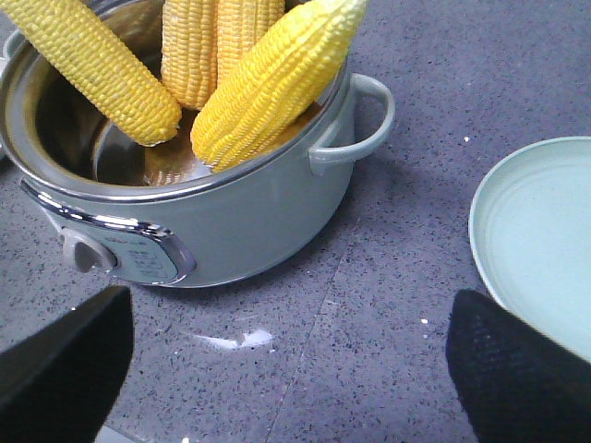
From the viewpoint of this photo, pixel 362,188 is 39.6 centimetres away.
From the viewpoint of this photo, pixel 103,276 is 37.1 centimetres away.
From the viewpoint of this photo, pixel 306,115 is 27.2 centimetres away.
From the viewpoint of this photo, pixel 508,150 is 40.6 centimetres away.
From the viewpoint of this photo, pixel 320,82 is 24.1 centimetres away.
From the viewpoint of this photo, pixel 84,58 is 31.0 centimetres away.
